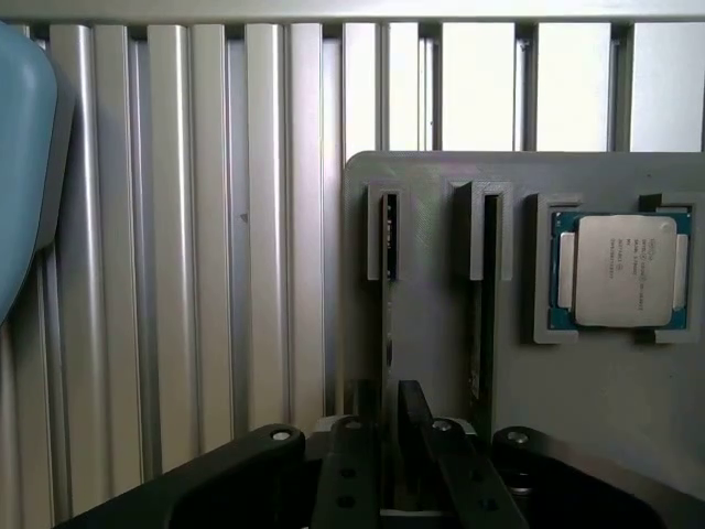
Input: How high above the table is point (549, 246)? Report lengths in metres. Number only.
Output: 0.017
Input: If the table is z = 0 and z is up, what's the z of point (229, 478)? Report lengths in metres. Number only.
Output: 0.100
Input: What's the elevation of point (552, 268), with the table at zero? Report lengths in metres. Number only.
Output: 0.019
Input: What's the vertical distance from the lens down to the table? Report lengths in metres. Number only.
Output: 0.183
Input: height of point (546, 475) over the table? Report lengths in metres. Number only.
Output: 0.094
